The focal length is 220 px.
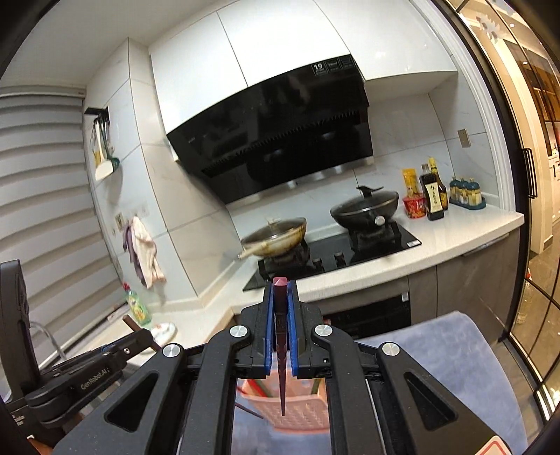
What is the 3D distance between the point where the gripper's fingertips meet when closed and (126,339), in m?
0.140

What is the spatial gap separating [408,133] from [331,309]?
1056mm

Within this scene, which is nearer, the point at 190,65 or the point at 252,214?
the point at 190,65

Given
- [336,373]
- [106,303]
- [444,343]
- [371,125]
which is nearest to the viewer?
[336,373]

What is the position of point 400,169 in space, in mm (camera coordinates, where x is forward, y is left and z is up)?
(1071, -687, 380)

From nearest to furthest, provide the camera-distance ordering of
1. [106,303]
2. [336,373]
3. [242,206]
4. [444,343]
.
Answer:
[336,373] < [444,343] < [106,303] < [242,206]

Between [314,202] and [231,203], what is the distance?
49.7cm

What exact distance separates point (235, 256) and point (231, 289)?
0.321 m

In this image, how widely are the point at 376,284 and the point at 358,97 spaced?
28.72 inches

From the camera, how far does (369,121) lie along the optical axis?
1.038m

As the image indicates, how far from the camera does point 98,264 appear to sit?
0.827 m

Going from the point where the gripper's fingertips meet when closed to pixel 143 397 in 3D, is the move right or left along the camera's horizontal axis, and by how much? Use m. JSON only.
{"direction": "left", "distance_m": 0.046}

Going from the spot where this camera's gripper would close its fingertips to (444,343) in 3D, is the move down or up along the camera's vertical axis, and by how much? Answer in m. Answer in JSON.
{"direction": "down", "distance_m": 0.205}

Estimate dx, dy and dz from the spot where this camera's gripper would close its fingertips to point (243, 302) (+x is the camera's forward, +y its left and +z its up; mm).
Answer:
(678, 150, -224)

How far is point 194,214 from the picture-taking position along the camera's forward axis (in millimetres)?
989

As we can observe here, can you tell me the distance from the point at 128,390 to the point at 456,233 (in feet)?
3.118

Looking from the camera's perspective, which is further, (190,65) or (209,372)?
(190,65)

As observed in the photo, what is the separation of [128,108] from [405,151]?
1.460 meters

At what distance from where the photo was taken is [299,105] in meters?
0.765

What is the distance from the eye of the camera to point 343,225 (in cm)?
91.9

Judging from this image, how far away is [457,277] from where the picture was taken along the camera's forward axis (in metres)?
0.607

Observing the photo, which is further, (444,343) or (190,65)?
(190,65)

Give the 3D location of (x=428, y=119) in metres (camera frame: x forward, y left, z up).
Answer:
(0.942, -0.881, 0.693)

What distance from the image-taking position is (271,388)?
0.331 metres

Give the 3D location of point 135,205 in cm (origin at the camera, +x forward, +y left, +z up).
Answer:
(79.4, 64.2, 12.9)

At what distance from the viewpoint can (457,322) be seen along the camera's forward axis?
1.183 ft

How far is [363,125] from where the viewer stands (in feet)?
2.929
